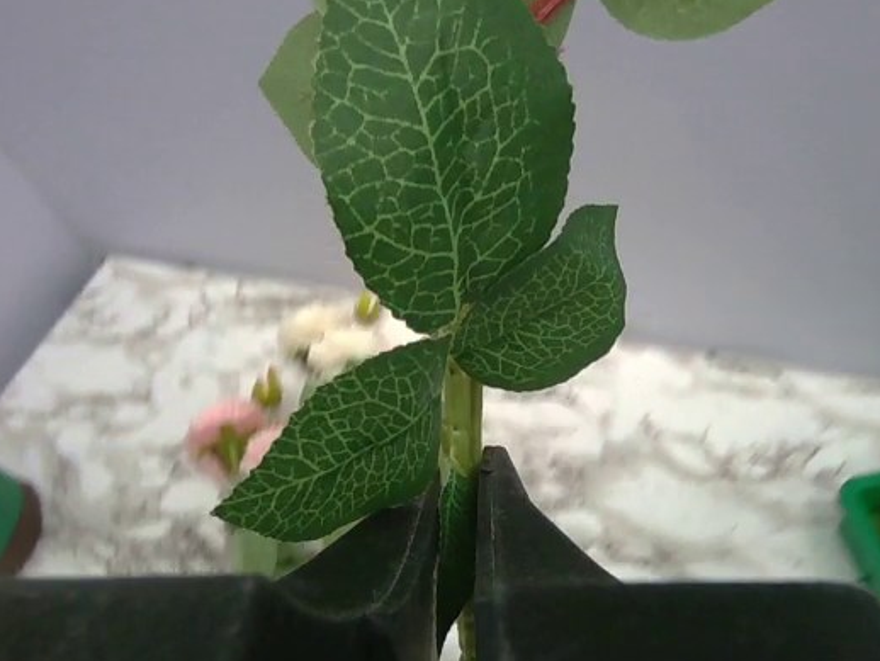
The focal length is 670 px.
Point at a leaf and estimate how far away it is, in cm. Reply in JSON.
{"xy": [549, 320], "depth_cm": 11.0}
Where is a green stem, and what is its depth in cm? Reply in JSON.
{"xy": [462, 398], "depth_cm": 11.8}
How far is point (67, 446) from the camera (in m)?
0.642
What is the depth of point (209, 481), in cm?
60.5
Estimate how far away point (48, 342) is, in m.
0.721
